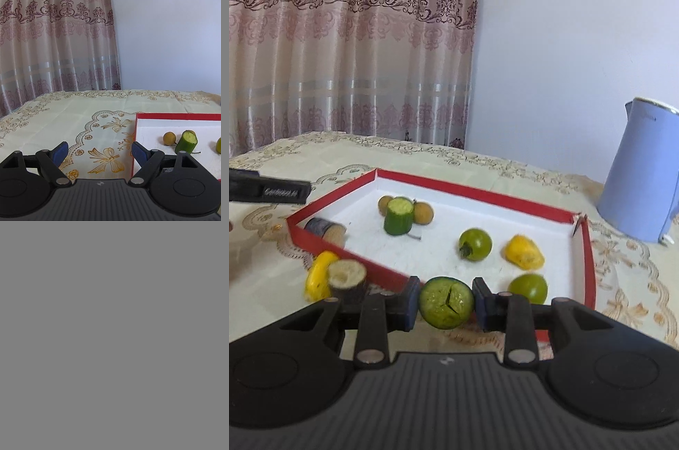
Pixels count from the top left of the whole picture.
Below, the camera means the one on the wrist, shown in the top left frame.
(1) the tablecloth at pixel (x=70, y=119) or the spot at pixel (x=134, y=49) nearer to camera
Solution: the tablecloth at pixel (x=70, y=119)
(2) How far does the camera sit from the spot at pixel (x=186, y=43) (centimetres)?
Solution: roughly 84.4 centimetres
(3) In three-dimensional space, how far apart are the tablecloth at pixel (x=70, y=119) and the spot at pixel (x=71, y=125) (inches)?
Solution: roughly 1.4 inches
